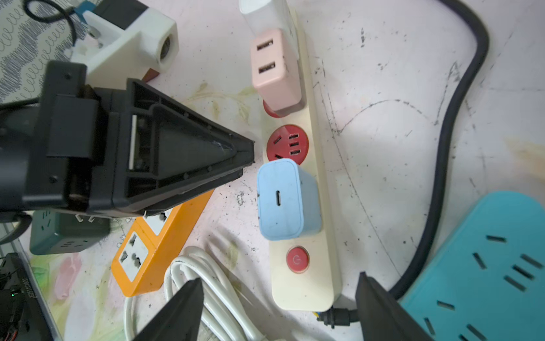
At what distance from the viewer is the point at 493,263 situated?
0.109m

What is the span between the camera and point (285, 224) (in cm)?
12.0

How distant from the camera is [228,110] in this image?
254 mm

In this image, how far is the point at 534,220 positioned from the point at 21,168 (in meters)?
0.251

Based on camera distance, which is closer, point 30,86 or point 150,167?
point 150,167

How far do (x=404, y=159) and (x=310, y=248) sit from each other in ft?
0.319

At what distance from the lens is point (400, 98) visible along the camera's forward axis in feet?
0.583

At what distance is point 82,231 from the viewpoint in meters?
0.272

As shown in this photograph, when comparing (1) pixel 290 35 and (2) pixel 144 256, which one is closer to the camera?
(1) pixel 290 35

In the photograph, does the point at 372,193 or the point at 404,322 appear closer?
the point at 404,322

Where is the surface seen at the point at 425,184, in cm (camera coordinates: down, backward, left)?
(0.9, -15.9, -11.2)

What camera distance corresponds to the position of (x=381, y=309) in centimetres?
7.4

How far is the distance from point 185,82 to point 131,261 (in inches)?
8.35

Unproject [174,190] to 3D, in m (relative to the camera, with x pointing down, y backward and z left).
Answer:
(0.011, -0.128, 0.057)

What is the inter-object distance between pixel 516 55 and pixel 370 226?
15.4cm

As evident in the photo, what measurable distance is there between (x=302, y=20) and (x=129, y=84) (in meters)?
0.196

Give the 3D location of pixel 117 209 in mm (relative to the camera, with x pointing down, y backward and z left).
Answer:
(18, -111, 78)

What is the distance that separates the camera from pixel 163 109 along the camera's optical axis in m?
0.128

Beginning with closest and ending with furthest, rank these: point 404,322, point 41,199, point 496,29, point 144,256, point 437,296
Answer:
point 404,322 → point 41,199 → point 437,296 → point 496,29 → point 144,256

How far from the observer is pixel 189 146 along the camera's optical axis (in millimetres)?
143

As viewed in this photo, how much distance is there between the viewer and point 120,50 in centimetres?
14.8

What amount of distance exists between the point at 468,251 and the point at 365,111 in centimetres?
11.7

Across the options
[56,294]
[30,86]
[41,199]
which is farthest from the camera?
[30,86]
